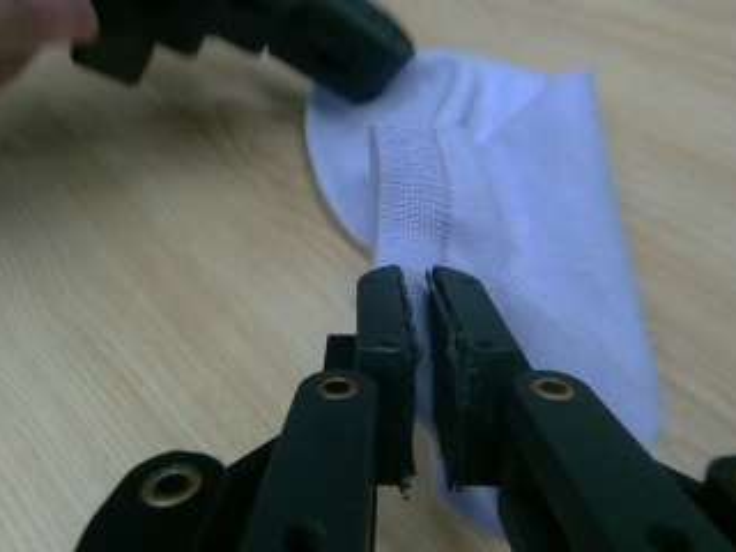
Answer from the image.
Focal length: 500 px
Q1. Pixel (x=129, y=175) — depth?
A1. 15.8 centimetres

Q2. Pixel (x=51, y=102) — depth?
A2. 17.7 centimetres

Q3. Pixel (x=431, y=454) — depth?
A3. 9.2 centimetres

